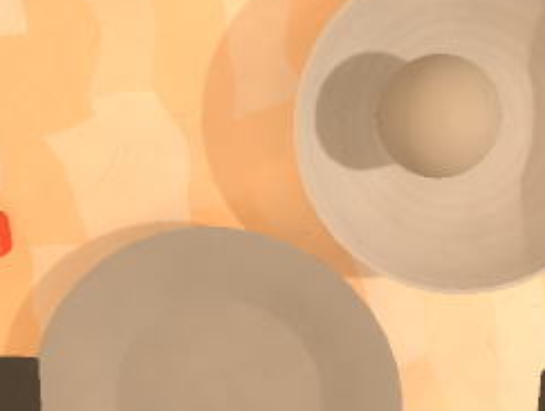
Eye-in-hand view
How far off is pixel (252, 223) from whoever took this picture? (in cm) A rough figure will do. Return JSON. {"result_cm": 51}
nearer the camera? the ball at pixel (438, 115) or the bowl at pixel (537, 151)
Return JSON. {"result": "ball"}
Judging from the image, how far is the plate at pixel (218, 349) from the bowl at pixel (537, 151)? (in cm) A rough figure will do. Return JSON. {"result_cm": 23}
Estimate the distance that separates the ball at pixel (438, 115) and pixel (30, 279). (in cm) A rough figure will do. Return JSON. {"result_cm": 27}
Depth to the plate at pixel (218, 349), please. (in cm) A rough figure will do. Return JSON. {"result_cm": 52}
In this image, is pixel (30, 279) over 30 centimetres away from the camera? Return JSON. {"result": true}
Estimate how far from the lens pixel (492, 227) is. (in cm) A rough figure will do. Return JSON. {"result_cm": 49}
